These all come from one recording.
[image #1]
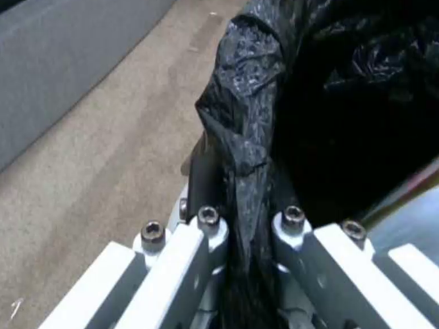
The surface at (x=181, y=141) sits 578 mm from the camera.
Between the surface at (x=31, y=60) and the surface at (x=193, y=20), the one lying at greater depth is the surface at (x=193, y=20).
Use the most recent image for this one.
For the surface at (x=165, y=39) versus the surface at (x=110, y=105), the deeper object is the surface at (x=165, y=39).
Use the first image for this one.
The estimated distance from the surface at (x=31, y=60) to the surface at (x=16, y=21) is 52 mm.
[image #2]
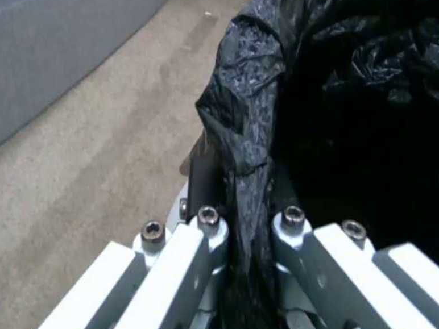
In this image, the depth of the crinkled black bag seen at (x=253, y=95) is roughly 118 mm.
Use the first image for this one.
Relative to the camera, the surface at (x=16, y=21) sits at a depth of 428 mm.
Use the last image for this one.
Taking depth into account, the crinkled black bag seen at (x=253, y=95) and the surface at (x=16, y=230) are 439 mm apart.
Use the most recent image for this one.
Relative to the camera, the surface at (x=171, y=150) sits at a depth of 552 mm.
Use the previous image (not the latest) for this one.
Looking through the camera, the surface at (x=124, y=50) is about 701 mm away.
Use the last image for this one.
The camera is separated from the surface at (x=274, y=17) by 132 mm.
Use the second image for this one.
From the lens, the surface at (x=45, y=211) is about 430 mm away.
